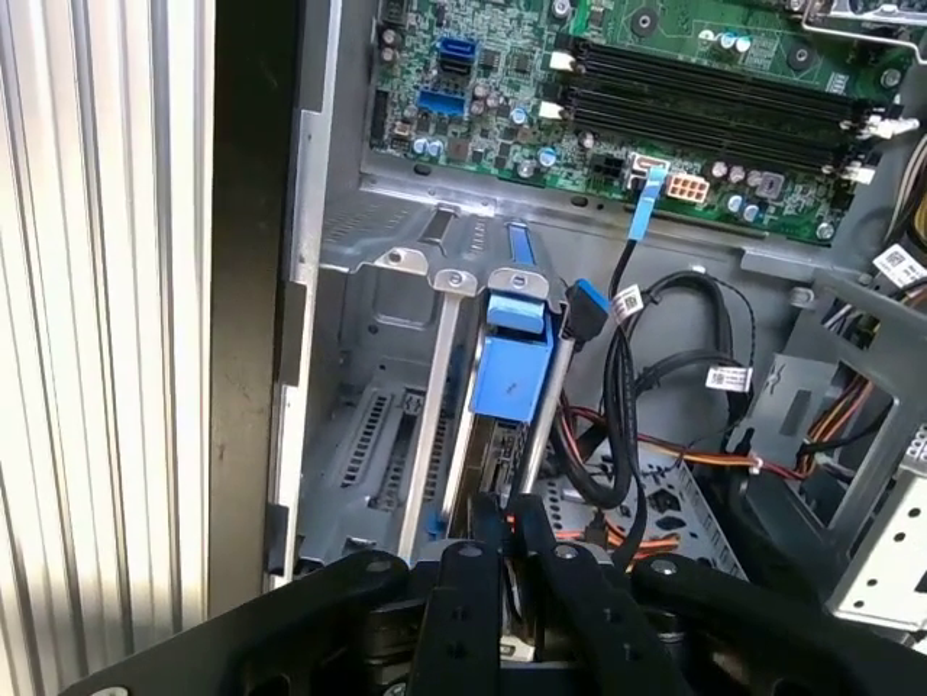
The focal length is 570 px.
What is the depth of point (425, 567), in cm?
11.3
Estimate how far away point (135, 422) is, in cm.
38.3
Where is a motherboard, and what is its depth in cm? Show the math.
Pixel: (568, 94)
Opposite edges: (377, 60), (868, 130)
Size in the image = √((868 - 377)² + (130 - 60)²) = 496 px
Real size ≈ 23.5 cm
Distance = focal length × real size / size in the image = 570 × 23.5 / 496 = 27.0 cm
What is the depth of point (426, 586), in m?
0.107
